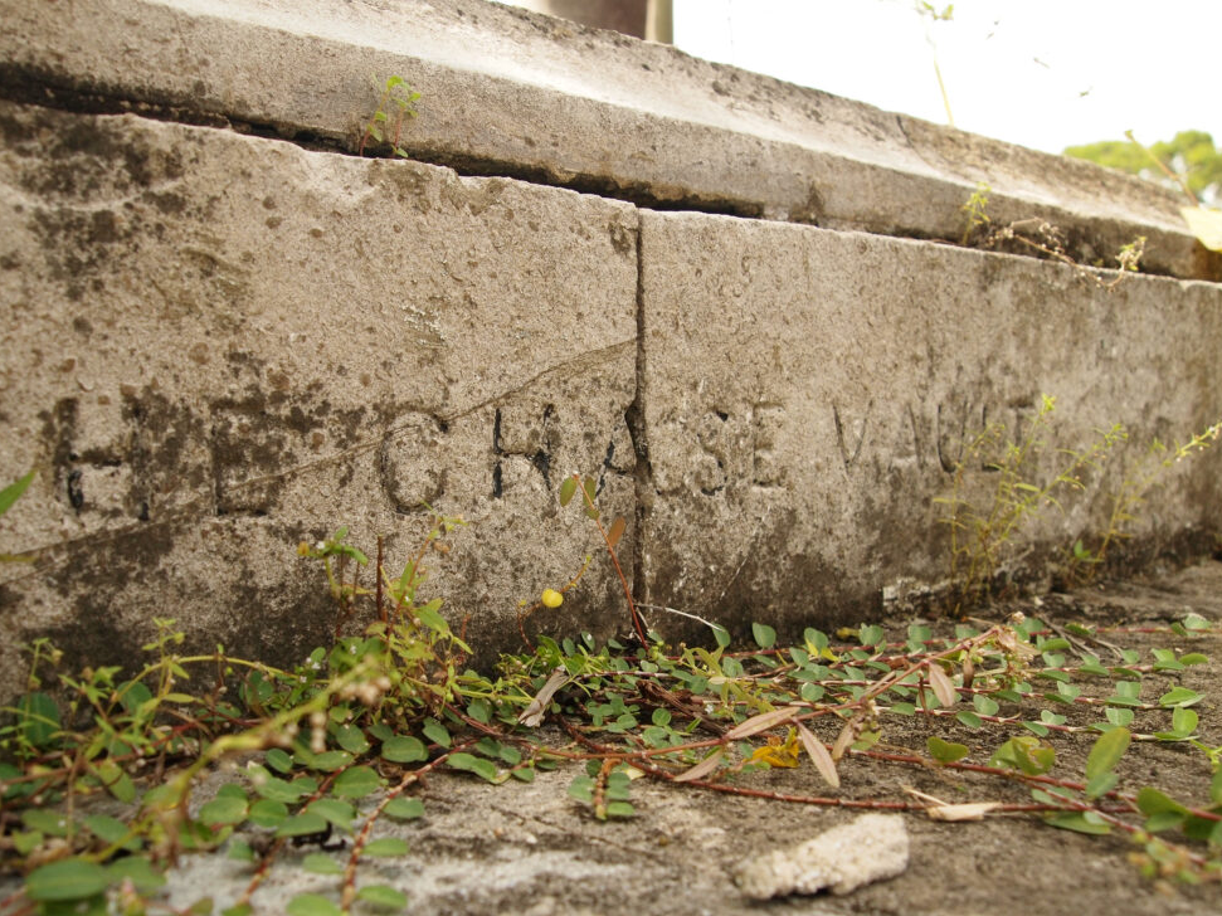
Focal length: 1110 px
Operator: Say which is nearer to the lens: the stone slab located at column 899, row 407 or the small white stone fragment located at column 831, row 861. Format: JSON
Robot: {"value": "small white stone fragment"}
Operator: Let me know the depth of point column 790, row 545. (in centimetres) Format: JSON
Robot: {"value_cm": 69.2}
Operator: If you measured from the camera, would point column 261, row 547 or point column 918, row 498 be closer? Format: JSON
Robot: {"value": "point column 261, row 547"}
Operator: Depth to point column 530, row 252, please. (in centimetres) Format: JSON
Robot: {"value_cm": 56.6}
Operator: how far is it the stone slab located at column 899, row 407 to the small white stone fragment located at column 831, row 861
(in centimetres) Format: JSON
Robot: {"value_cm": 42.1}
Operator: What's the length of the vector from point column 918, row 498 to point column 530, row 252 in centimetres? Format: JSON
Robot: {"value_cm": 34.8}
